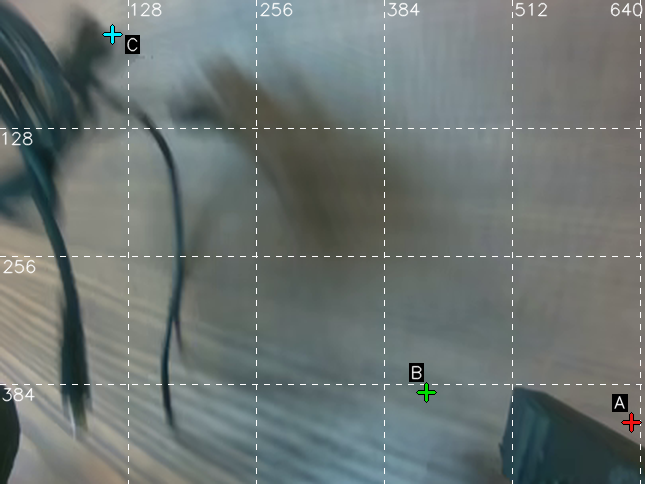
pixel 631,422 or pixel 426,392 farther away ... Pixel 426,392
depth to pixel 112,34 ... 27 centimetres
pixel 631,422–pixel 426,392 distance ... 6 centimetres
